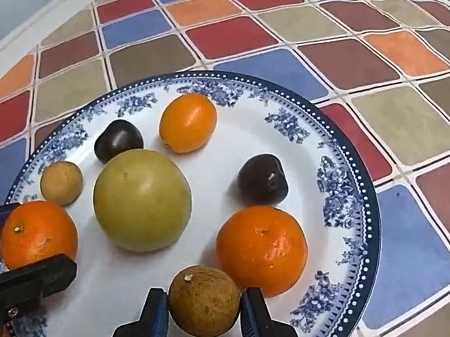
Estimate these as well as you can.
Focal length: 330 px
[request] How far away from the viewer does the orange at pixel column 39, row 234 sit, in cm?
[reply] 13.4 centimetres
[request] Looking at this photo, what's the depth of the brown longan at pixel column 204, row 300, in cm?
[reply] 11.1 centimetres
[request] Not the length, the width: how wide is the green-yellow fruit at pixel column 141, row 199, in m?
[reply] 0.046 metres
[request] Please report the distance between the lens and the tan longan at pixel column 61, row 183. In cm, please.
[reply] 17.4 centimetres
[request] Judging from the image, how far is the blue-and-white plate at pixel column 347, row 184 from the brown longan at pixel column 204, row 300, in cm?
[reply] 10.0 centimetres
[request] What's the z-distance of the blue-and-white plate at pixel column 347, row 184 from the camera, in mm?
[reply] 159 millimetres
